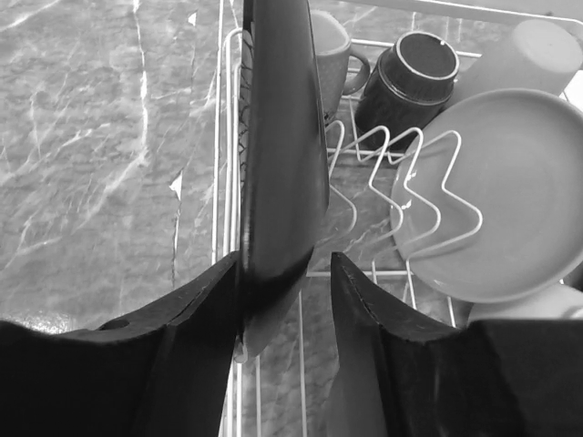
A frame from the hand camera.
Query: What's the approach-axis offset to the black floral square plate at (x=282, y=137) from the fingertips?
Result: 1.6cm
